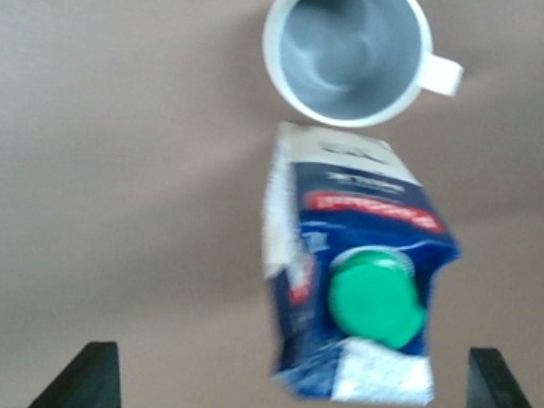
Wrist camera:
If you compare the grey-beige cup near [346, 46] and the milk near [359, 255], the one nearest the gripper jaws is the milk.
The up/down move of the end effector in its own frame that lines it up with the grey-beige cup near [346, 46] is 0.114 m up.
